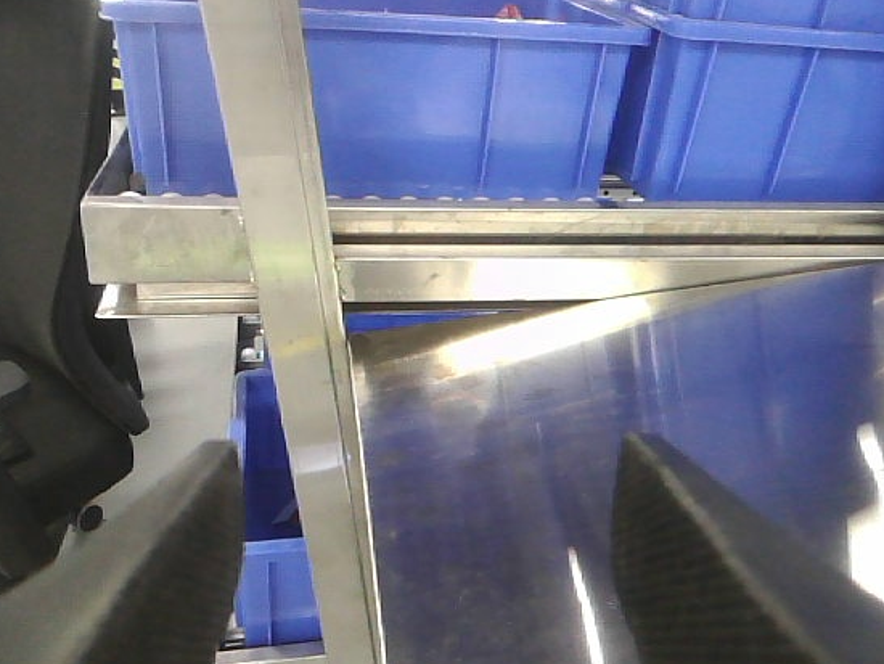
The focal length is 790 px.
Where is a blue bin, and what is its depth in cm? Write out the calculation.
Location: (275, 606)
Edge pixels: (237, 377), (281, 642)
Apparent size = sqrt((281 - 237)^2 + (642 - 377)^2) = 269 px
Actual size ≈ 35.2 cm
Depth = focal length * actual size / apparent size = 790 * 35.2 / 269 = 103.4 cm
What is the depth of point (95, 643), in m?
0.068
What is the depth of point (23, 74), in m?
0.938
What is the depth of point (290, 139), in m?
0.570
